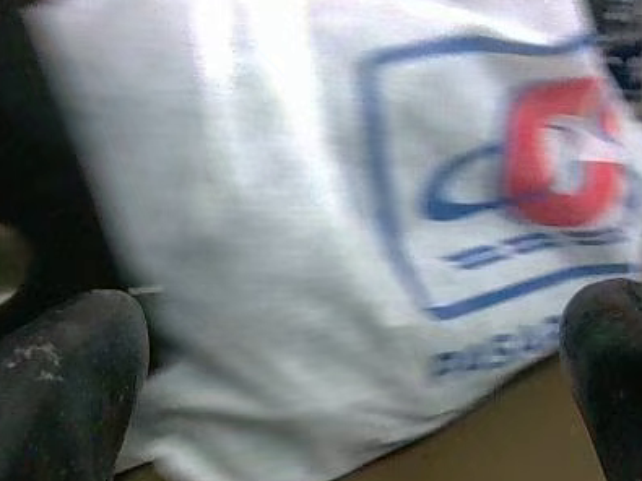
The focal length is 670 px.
the spot at pixel (361, 252) z-depth (meters) ... 0.225
farther object (the spot at pixel (533, 46) | the spot at pixel (584, 299)) ... spot at pixel (533, 46)
the spot at pixel (5, 392) distance from lens (meters) ... 0.064
the spot at pixel (98, 452) z-depth (meters) ... 0.079
